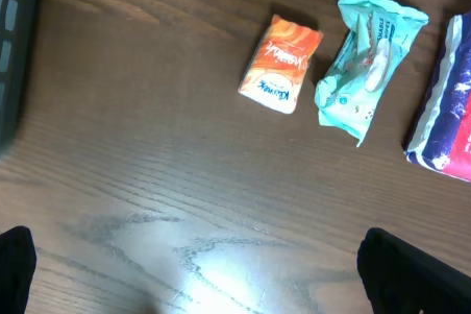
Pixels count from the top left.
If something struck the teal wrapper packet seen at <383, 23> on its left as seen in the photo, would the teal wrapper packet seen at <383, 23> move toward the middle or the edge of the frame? the edge
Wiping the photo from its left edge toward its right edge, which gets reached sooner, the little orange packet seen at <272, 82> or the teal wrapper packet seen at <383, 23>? the little orange packet
